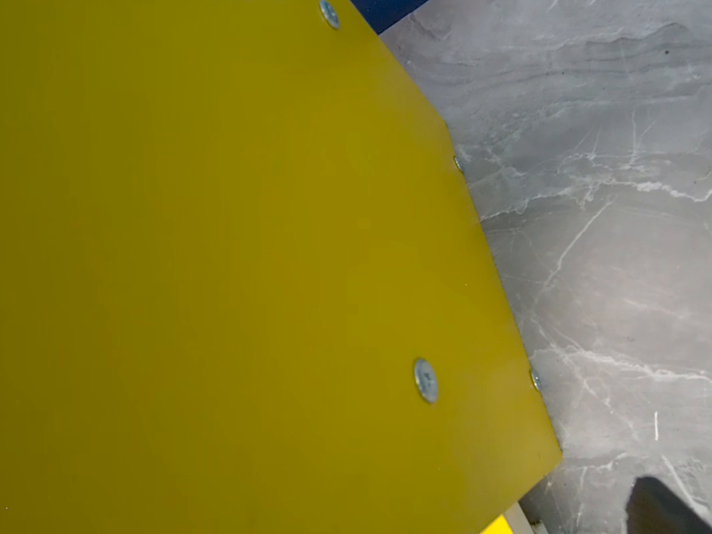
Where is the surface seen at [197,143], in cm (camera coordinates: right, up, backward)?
(-2.7, 2.0, -8.3)

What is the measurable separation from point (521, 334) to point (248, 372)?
0.642 feet

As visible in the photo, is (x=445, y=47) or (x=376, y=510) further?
(x=445, y=47)

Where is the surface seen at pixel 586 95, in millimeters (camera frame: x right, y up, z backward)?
(133, 93, -239)

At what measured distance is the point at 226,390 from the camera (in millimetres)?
68

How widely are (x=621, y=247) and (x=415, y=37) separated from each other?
7.99 inches

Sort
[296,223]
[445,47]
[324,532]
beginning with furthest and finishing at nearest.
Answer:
[445,47], [296,223], [324,532]

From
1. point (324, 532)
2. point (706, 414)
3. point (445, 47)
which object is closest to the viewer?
point (324, 532)

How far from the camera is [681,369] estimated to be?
19.2cm

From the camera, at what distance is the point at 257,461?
68mm

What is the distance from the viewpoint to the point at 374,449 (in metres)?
0.090

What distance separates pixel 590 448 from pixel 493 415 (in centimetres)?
9.3

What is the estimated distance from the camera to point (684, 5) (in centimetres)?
21.8

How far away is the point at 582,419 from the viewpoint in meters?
0.212

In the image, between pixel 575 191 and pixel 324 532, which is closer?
pixel 324 532

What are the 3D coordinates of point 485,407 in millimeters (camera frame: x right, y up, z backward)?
(44, -44, -149)

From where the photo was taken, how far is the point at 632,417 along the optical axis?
20.0 centimetres

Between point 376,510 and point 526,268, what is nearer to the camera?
point 376,510

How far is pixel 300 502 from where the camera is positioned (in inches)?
2.78

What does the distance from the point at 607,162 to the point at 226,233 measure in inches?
8.72

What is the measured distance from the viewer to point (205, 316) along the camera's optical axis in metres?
0.070

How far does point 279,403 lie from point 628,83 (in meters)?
0.251
